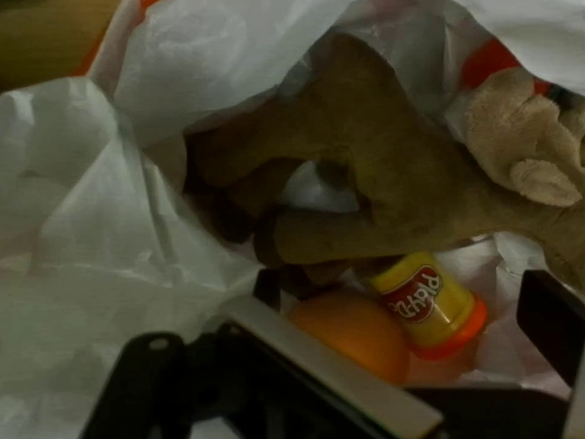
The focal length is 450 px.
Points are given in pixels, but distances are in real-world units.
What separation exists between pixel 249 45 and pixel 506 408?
139 millimetres

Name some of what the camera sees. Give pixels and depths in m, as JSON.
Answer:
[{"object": "brown plush", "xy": [406, 171], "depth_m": 0.200}, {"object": "yellow tub", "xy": [443, 326], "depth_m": 0.243}]

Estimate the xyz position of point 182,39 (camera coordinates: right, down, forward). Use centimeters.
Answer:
(-4.0, -6.6, 16.6)

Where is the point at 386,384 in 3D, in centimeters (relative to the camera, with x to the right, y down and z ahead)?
(1.8, 3.1, 8.3)

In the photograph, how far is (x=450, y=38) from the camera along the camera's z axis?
22.3cm

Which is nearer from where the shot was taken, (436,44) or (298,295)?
(436,44)

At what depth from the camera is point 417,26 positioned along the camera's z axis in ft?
0.746

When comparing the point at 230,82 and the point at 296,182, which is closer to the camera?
the point at 230,82

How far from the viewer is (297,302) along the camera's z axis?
0.269 m

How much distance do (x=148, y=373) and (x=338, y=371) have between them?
3.9cm

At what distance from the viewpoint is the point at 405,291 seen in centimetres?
24.3

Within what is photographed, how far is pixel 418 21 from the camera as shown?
0.226 meters

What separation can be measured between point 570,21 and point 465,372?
18.6cm

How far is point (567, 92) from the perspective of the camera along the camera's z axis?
199 millimetres

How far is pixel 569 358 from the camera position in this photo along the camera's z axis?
12.7 centimetres

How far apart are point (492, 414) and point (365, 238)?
13.2cm

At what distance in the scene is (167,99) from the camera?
0.598 feet

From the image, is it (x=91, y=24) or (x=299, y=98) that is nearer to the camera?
(x=299, y=98)
